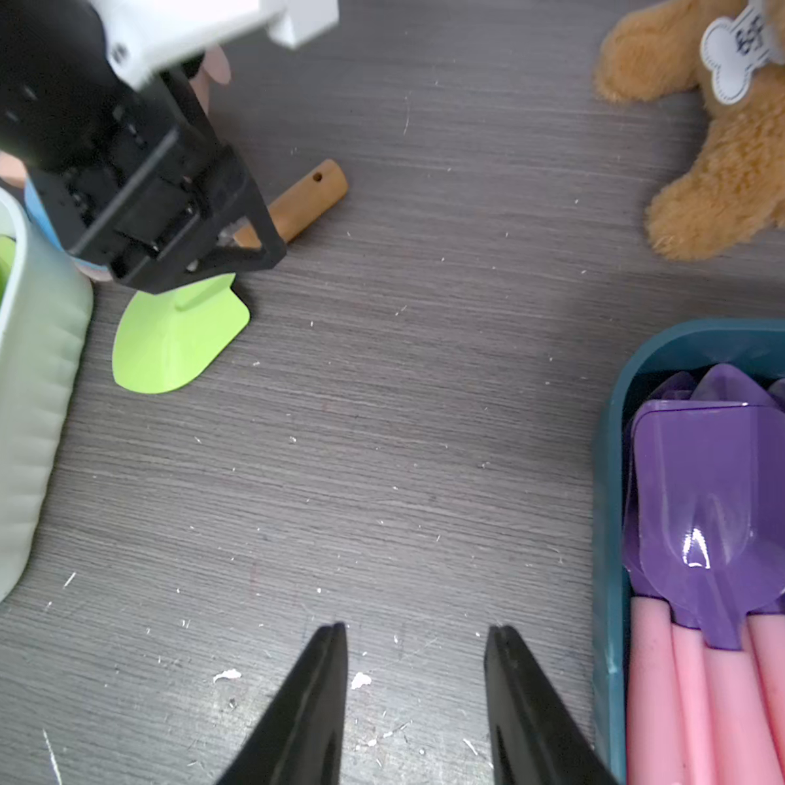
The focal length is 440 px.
With 26 cm more along my pointing direction, would I still be short of the white box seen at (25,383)? (yes/no)
=> No
The white box, relative to the gripper: left side or right side?
=> Left
